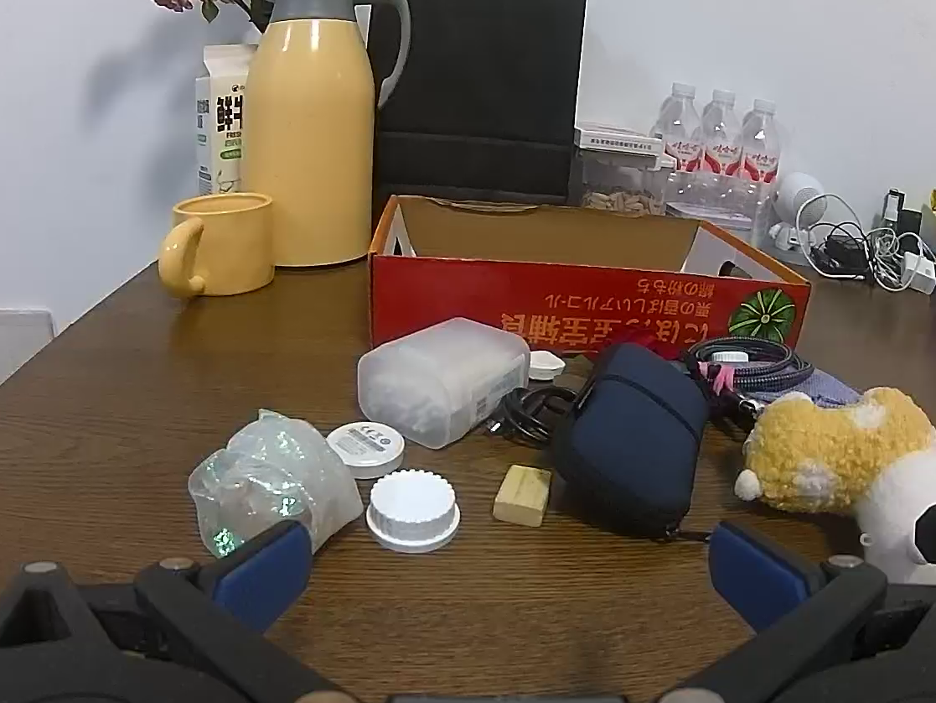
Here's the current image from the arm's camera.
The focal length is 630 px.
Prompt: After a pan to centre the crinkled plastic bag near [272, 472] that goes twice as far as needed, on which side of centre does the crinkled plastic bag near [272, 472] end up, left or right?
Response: right

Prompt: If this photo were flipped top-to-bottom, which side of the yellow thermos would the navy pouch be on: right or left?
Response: right

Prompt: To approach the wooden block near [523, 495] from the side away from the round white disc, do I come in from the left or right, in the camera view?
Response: right

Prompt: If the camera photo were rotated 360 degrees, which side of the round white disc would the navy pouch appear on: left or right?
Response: right

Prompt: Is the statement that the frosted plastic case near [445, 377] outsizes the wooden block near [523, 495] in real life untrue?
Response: no

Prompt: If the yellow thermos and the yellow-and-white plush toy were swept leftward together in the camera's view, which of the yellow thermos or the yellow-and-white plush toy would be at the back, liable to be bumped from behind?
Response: the yellow-and-white plush toy

